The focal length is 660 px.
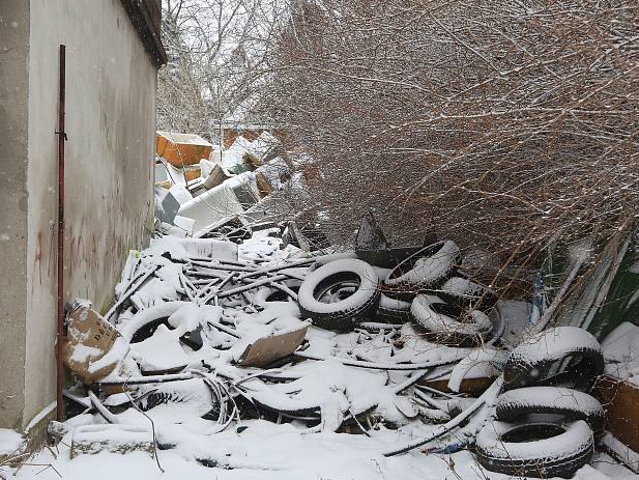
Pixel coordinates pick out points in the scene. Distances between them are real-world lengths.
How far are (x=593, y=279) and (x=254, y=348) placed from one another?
2.76 m

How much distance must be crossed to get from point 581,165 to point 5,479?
3.67 meters

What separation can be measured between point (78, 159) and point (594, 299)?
414 cm

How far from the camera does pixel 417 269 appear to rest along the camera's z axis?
254 inches

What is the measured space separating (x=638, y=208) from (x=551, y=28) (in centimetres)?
110

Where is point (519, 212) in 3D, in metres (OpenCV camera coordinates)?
(1.61, -0.22, 5.28)

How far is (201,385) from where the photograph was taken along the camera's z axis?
4.89 m

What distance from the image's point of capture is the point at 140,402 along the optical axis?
4.74 m

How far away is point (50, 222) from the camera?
165 inches

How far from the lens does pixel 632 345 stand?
5.07m

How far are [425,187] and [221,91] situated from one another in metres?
19.1

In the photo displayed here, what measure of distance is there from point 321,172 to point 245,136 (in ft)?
21.6

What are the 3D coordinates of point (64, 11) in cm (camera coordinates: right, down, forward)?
(-171, -153, 446)

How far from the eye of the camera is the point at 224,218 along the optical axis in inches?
459

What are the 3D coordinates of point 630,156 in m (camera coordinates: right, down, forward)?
(1.67, -0.45, 3.52)

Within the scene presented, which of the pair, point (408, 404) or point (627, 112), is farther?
point (408, 404)

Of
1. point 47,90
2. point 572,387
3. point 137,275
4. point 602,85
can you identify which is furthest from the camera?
point 137,275

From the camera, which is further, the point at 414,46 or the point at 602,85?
the point at 414,46

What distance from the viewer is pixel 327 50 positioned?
7248 millimetres

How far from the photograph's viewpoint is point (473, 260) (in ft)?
20.8

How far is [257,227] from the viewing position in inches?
445

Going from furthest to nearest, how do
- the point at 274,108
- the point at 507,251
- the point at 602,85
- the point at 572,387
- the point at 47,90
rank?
the point at 274,108 > the point at 507,251 > the point at 572,387 > the point at 47,90 > the point at 602,85
